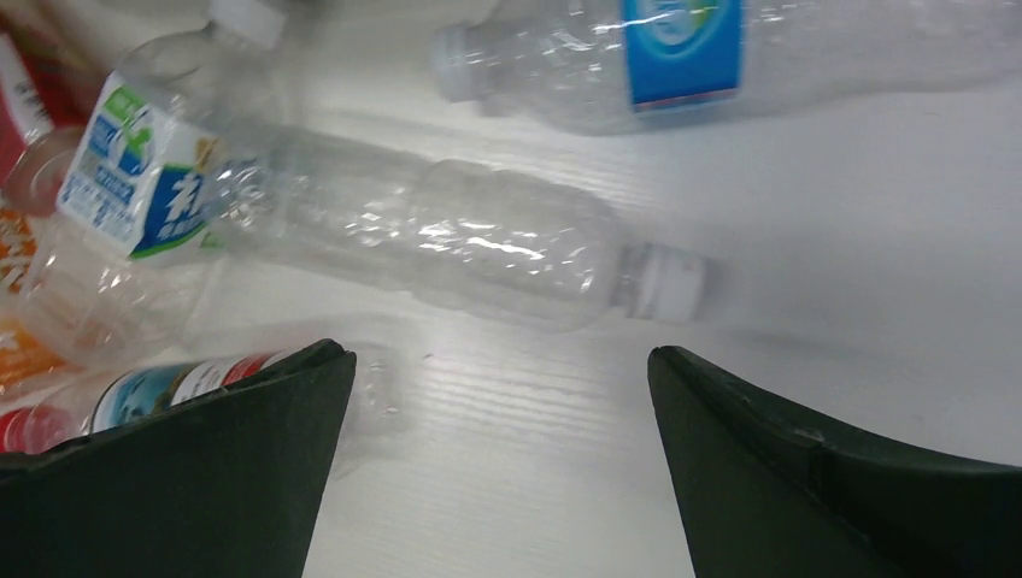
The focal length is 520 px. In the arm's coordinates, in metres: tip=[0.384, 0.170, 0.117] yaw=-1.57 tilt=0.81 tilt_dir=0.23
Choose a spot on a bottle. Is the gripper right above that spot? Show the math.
Bottle: at (501, 243)
Going straight down, the gripper lands at: (548, 310)
Offset right in the image ≈ -0.015 m
Offset up in the image ≈ 0.030 m
Image right, in the arm's axes = (cos(yaw), sin(yaw)) = (cos(-1.57), sin(-1.57)) = (0.001, -1.000)
Image up, in the arm's axes = (-sin(yaw), cos(yaw)) = (1.000, 0.001)
Move = offset right × image right + offset up × image up = -0.015 × (0.001, -1.000) + 0.030 × (1.000, 0.001) = (0.030, 0.015) m
New position = tip + move = (0.384, 0.170) + (0.030, 0.015) = (0.414, 0.185) m
Distance to move = √(0.030² + 0.015²) = 0.034 m
Lined up (within 0.02 m)? 0.034 ≥ 0.02, so no
